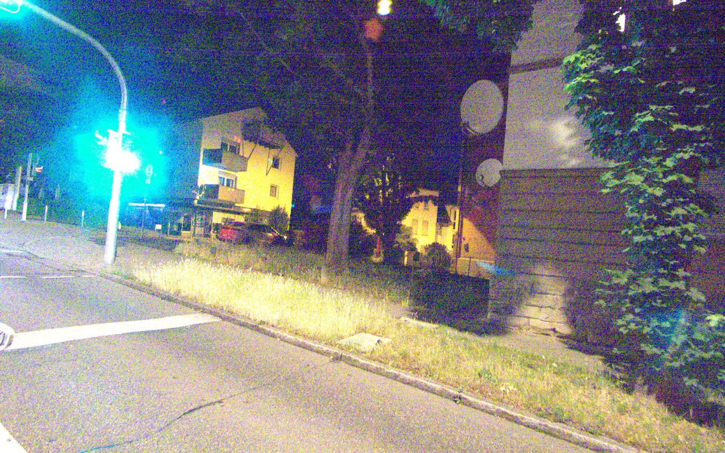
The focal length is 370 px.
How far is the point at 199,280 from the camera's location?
735 centimetres

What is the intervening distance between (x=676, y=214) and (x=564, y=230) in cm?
312

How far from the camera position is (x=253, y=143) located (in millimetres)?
33617

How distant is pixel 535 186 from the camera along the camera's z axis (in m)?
7.02

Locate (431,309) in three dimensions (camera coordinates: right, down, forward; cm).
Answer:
(149, 155, 826)

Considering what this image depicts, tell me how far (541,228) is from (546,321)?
164cm

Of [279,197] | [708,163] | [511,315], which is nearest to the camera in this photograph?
[708,163]

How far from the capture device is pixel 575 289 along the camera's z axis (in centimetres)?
655

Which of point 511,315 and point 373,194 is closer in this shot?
point 511,315

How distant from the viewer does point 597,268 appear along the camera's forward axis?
253 inches

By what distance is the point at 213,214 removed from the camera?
117 ft

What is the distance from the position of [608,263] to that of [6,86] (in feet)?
87.8

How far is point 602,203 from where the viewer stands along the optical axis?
21.2 ft

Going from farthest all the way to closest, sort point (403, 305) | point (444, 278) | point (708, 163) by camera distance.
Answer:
point (444, 278) → point (403, 305) → point (708, 163)

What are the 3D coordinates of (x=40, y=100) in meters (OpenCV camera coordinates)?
(-19.81, -7.99, 22.83)

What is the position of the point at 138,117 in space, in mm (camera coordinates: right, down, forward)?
(-21610, -11015, 35719)

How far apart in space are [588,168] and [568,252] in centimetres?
148

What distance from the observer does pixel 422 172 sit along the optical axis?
21704 mm

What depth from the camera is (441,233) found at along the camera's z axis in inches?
1729

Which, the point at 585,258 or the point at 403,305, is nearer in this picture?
the point at 585,258

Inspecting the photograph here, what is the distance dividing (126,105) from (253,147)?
25.0 m

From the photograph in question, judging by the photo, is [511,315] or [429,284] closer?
[511,315]

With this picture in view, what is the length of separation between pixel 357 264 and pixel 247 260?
15.4 ft
